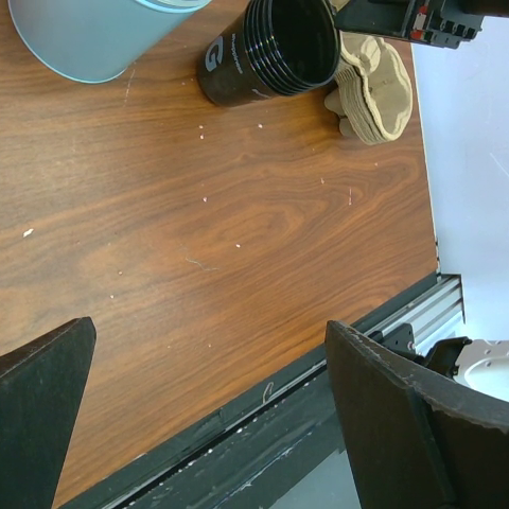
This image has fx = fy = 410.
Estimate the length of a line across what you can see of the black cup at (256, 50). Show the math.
Actual size ≈ 13.2 cm
Endpoints: (199, 60), (338, 36)
Apparent size = √((338 − 199)² + (60 − 36)²) = 141 px
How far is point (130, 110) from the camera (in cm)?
37.7
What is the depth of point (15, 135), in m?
0.319
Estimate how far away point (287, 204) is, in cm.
50.5
